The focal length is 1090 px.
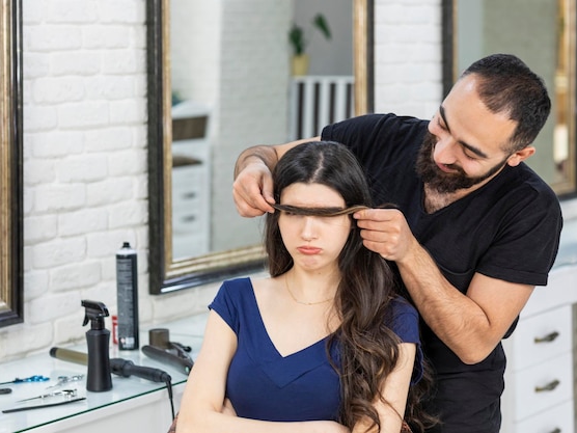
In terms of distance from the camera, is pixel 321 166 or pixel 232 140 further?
pixel 232 140

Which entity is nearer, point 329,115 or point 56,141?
point 56,141

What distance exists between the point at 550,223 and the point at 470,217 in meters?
0.17

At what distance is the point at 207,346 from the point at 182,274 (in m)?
1.06

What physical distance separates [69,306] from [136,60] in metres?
0.72

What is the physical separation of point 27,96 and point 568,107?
2829 mm

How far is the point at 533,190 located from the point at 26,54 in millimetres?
1334

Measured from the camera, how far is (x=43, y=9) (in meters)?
2.83

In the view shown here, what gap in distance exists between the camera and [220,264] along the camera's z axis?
3.39 meters

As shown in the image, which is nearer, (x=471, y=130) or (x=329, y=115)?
(x=471, y=130)

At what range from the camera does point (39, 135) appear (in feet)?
9.38

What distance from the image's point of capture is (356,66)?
3859mm

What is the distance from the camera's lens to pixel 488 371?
2445mm

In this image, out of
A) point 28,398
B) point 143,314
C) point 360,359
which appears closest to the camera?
point 360,359

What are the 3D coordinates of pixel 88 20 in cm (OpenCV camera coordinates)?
(-54, -53, 295)

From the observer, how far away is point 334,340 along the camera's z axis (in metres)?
2.19

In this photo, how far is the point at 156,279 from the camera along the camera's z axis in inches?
126

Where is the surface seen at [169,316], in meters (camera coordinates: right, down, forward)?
(-0.36, 0.30, 3.29)

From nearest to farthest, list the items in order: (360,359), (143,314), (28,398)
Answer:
(360,359)
(28,398)
(143,314)

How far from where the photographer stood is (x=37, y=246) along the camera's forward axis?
9.49ft

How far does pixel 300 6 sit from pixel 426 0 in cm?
81

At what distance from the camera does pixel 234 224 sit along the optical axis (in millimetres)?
3422

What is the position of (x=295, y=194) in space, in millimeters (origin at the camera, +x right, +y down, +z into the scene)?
(14, -44, 2195)
